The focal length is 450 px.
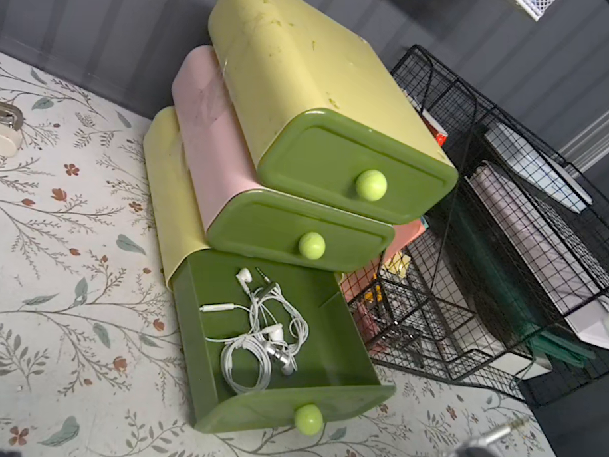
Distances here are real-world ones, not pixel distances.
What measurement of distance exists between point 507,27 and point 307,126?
48.7 centimetres

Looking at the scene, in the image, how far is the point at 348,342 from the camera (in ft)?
1.618

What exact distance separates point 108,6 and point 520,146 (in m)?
0.579

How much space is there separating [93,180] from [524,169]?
0.585m

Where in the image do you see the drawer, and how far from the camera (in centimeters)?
(282, 412), 37.7 centimeters

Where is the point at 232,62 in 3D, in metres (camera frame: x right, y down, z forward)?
(-0.064, -0.134, 0.376)

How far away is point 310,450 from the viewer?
42.0 centimetres

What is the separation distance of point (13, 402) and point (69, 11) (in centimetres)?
42.4

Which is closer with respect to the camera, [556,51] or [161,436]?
[161,436]

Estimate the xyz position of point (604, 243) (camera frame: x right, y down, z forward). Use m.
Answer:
(0.458, 0.020, 0.792)

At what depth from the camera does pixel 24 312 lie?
31.2cm

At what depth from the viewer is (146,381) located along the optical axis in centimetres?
34.8

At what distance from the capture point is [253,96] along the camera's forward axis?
0.341 meters

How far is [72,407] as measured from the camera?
29.7 cm

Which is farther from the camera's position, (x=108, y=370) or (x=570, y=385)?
(x=570, y=385)

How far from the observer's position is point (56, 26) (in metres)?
0.497

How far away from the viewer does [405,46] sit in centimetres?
64.4

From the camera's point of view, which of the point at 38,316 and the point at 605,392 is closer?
the point at 38,316
